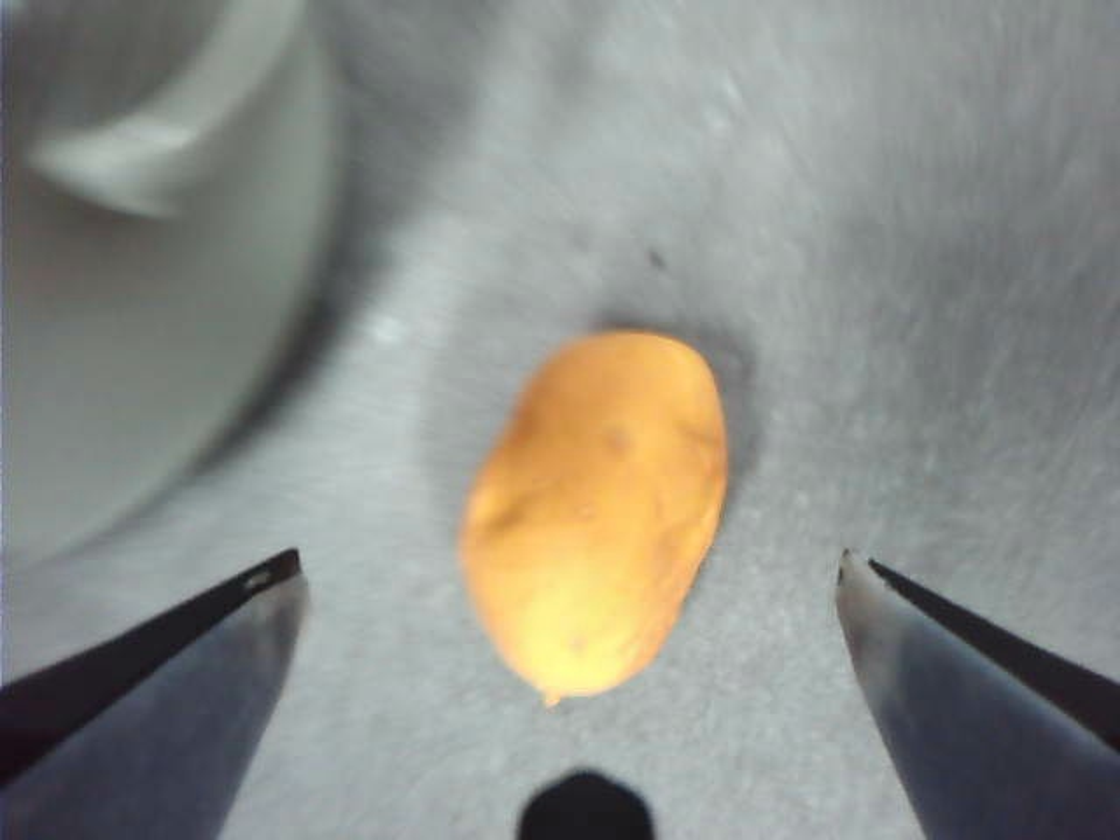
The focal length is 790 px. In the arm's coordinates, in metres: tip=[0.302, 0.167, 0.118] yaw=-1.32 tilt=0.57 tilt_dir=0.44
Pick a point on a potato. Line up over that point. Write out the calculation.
Potato: pixel (597, 506)
Going straight down, the gripper lands at: (596, 569)
Error right in the picture: about 0.001 m
Error up in the picture: about 0.014 m
Picture right, in the arm's axes = (cos(yaw), sin(yaw)) = (cos(-1.32), sin(-1.32)) = (0.248, -0.969)
Picture up, in the arm's axes = (-sin(yaw), cos(yaw)) = (0.969, 0.248)
Move = error right * picture right + error up * picture up = 0.001 * (0.248, -0.969) + 0.014 * (0.969, 0.248) = (0.014, 0.003) m
New position = tip + move = (0.302, 0.167) + (0.014, 0.003) = (0.316, 0.170) m
Distance to move = sqrt(0.014^2 + 0.003^2) = 0.014 m
Lined up before the move (within 0.02 m)? 0.014 < 0.02, so yes
